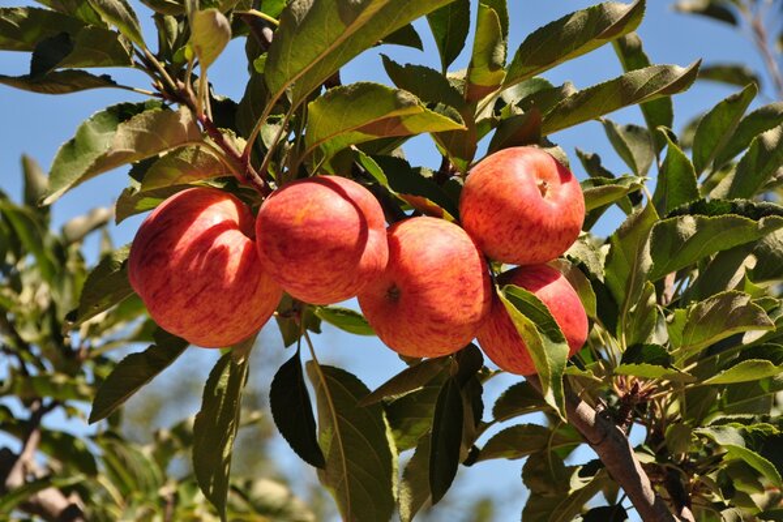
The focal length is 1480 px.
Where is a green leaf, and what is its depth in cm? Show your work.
Position in the image: (218, 428)
Endpoints: (221, 517), (229, 353)
Size in pixels = sqrt((229 - 221)^2 + (517 - 353)^2) = 164 px
True size: about 8.9 cm
Distance from the camera = focal length * true size / size in pixels = 1480 * 8.9 / 164 = 80.3 cm
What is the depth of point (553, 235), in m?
0.717
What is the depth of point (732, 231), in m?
0.787
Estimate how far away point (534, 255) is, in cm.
72.1
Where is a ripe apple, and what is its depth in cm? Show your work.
Position in the image: (202, 269)
Endpoints: (168, 199), (236, 342)
Size in pixels = sqrt((236 - 168)^2 + (342 - 199)^2) = 158 px
True size: about 7.4 cm
Distance from the camera = focal length * true size / size in pixels = 1480 * 7.4 / 158 = 69.3 cm
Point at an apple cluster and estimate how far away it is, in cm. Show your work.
Position in the image: (368, 261)
Endpoints: (129, 269), (576, 238)
Size in pixels = sqrt((576 - 129)^2 + (269 - 238)^2) = 448 px
True size: about 21.0 cm
Distance from the camera = focal length * true size / size in pixels = 1480 * 21.0 / 448 = 69.4 cm
